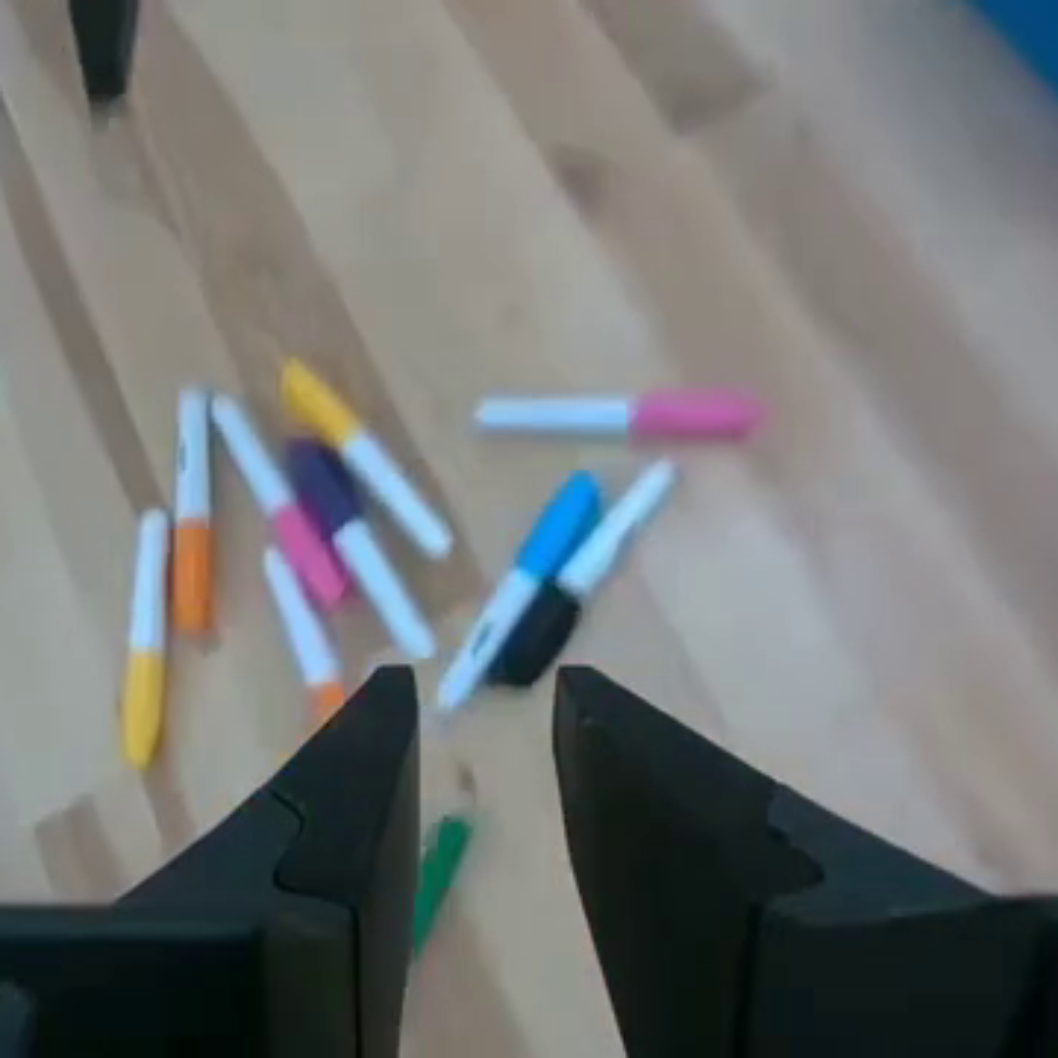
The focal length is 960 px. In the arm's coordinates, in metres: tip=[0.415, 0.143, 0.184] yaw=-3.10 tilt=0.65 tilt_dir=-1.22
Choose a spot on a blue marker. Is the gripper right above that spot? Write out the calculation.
Blue marker: pixel (571, 515)
Spot straight below the gripper: (570, 747)
Gap right in the picture: about 0.003 m
Gap up in the picture: about 0.071 m
Picture right, in the arm's axes = (cos(yaw), sin(yaw)) = (cos(-3.10), sin(-3.10)) = (-0.999, -0.042)
Picture up, in the arm's axes = (-sin(yaw), cos(yaw)) = (0.042, -0.999)
Move = gap right * picture right + gap up * picture up = 0.003 * (-0.999, -0.042) + 0.071 * (0.042, -0.999) = (0.000, -0.071) m
Target = tip + move = (0.415, 0.143) + (0.000, -0.071) = (0.415, 0.072) m
Distance to move = sqrt(0.000^2 + (-0.071)^2) = 0.071 m
Lined up (within 0.02 m)? 0.071 >= 0.02, so no
